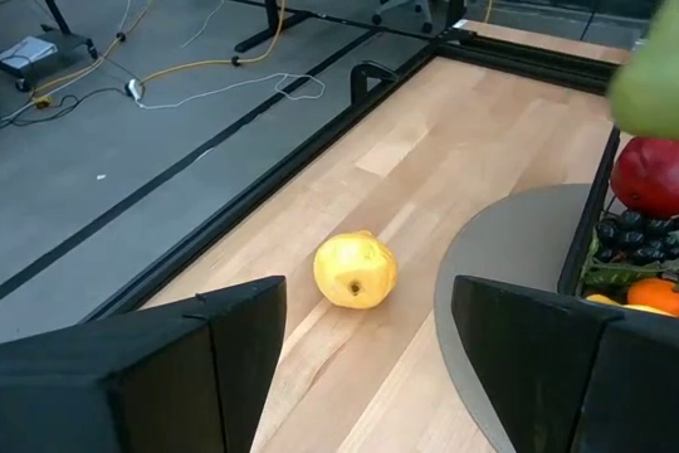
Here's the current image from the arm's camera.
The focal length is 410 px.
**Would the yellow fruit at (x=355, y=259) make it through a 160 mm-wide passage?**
yes

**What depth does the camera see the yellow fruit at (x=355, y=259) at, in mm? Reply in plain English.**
I'd estimate 391 mm.

